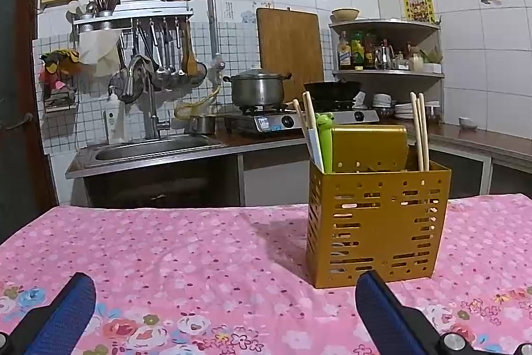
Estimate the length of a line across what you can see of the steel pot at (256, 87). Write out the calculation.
Physical size ~ 17.3 cm
Opposite edges: (256, 68), (258, 107)
Apparent size = sqrt((258 - 256)**2 + (107 - 68)**2) = 39 px
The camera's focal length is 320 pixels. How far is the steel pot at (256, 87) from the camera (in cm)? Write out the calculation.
Distance = focal length * physical size / apparent size = 320 * 17.3 / 39 = 141.9 cm
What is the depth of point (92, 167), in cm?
100.6
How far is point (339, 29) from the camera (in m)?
1.76
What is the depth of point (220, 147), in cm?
114.2
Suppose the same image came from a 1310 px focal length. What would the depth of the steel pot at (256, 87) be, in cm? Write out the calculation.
Distance = focal length * physical size / apparent size = 1310 * 17.3 / 39 = 581.1 cm
